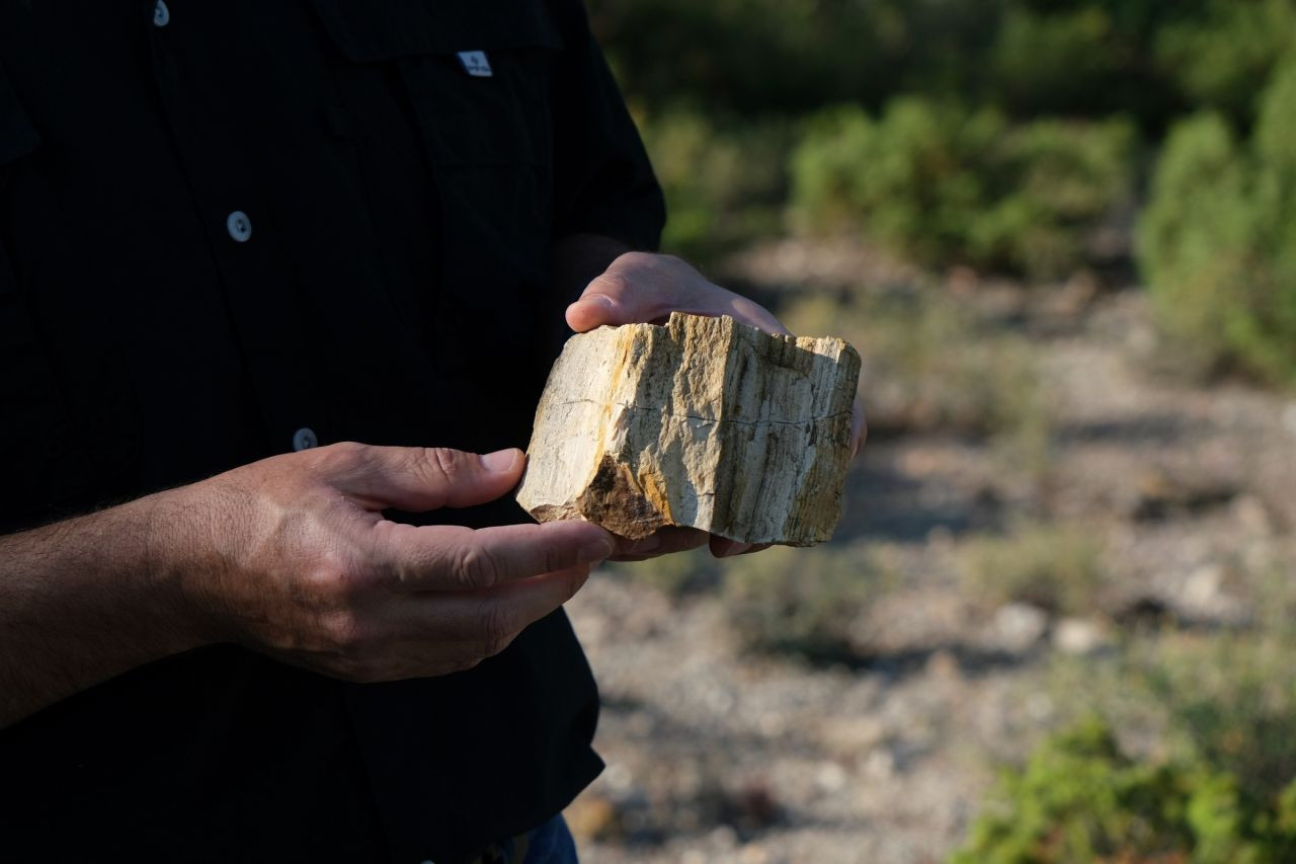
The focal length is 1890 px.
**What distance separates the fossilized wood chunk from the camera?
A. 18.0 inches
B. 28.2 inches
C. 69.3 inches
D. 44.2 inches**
B.

